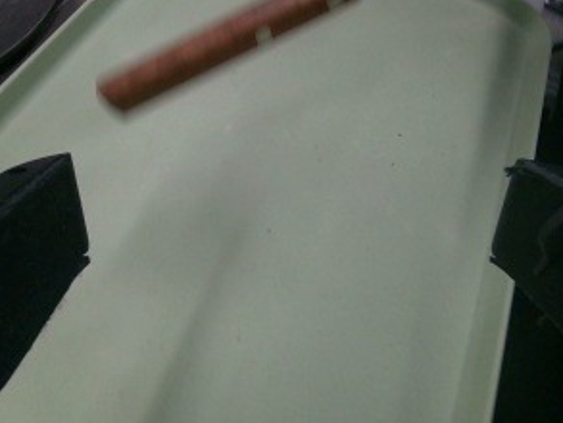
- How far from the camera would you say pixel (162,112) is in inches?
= 8.7
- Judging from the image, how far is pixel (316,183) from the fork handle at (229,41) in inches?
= 3.9
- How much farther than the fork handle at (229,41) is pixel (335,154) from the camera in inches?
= 3.6
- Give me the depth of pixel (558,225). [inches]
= 2.9
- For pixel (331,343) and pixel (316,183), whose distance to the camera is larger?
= pixel (316,183)
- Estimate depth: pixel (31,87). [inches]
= 8.2
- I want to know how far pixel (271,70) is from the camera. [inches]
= 9.8
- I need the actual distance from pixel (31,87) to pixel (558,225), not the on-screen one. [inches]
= 9.1
